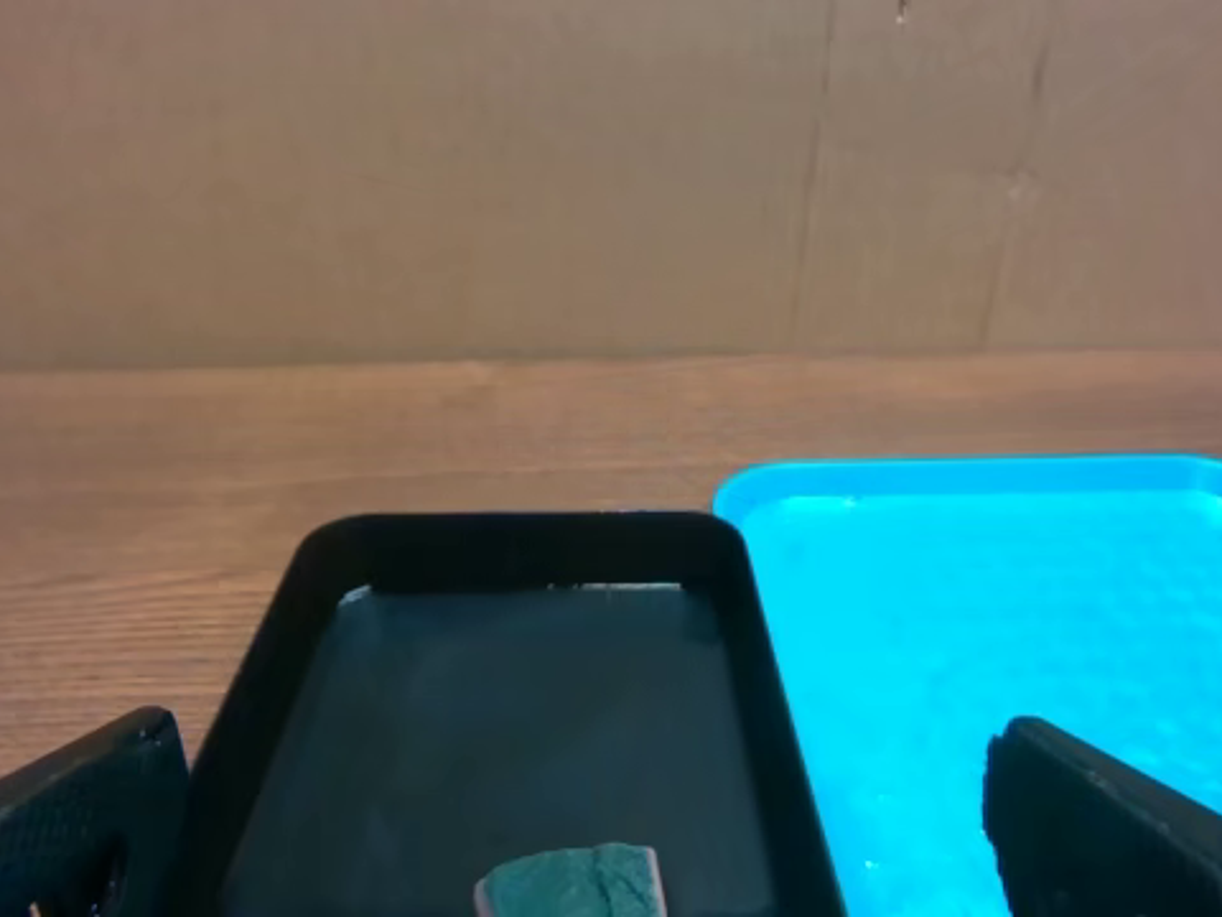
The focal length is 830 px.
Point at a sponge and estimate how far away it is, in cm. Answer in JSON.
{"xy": [594, 880], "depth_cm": 22.8}
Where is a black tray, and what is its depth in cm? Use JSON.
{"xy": [502, 701], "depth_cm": 31.6}
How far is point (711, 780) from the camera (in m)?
0.28
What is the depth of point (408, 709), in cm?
31.3
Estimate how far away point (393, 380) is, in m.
0.58
